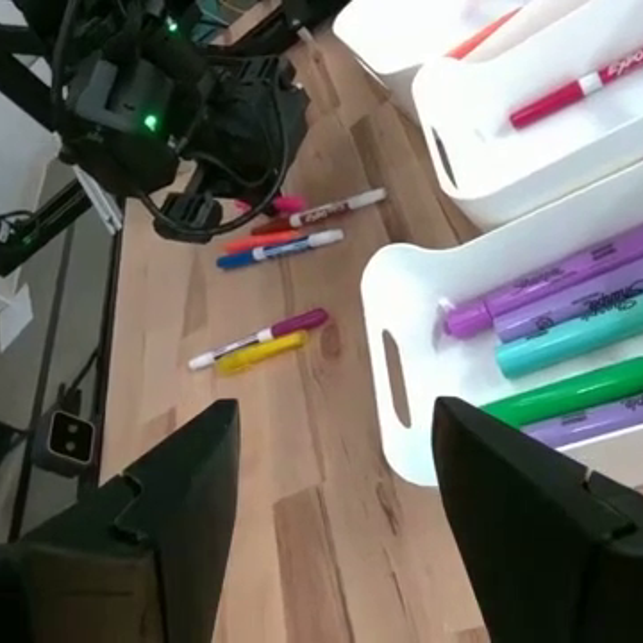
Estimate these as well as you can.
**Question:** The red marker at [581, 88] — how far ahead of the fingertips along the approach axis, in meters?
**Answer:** 0.310 meters

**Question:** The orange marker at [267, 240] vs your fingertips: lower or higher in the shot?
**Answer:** higher

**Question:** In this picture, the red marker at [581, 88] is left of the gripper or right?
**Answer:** right

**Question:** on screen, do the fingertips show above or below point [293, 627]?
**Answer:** above

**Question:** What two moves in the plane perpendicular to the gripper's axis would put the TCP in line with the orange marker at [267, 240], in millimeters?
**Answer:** 30 millimeters to the left; 58 millimeters down

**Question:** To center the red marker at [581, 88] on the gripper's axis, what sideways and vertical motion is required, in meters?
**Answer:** 0.180 meters to the right; 0.066 meters up

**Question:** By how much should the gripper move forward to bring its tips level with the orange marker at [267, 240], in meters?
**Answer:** 0.411 meters

